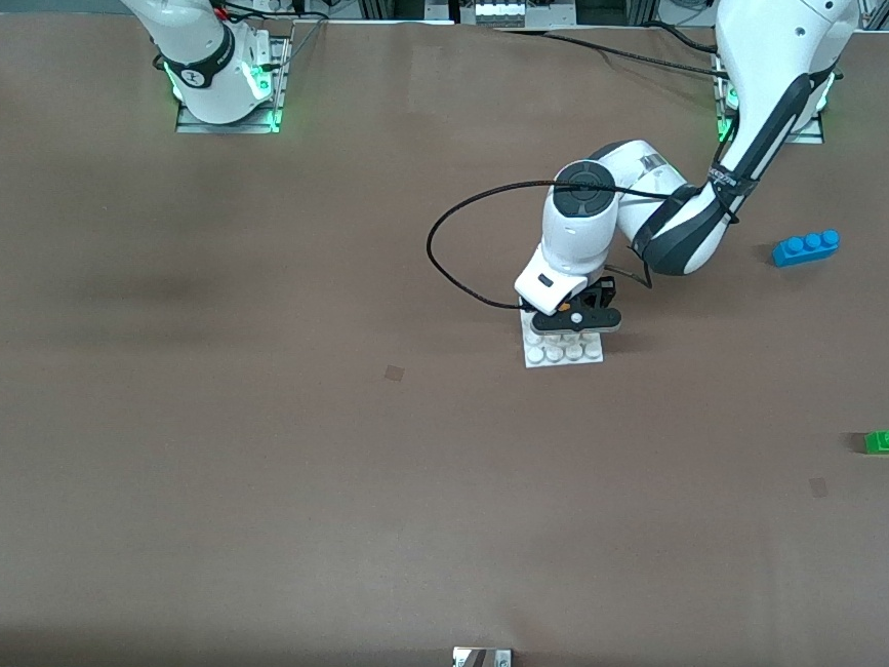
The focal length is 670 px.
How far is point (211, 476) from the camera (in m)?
1.054
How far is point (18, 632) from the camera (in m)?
0.980
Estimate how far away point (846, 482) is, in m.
1.049
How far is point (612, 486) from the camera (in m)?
1.048
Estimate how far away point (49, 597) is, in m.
0.996
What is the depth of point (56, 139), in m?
1.263
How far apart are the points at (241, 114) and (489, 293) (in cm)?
60.5
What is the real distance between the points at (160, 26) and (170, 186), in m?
0.276
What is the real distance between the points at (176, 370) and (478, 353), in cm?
50.2
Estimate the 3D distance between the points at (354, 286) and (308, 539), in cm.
42.7
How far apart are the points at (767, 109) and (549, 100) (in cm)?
66.3
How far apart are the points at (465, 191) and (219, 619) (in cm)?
80.6
